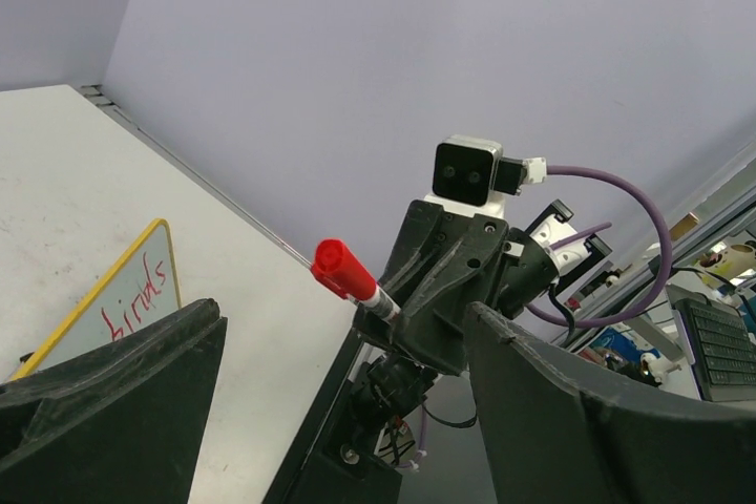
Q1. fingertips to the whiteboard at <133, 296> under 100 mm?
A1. no

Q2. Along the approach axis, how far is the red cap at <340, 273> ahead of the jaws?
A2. About 0.007 m along the axis.

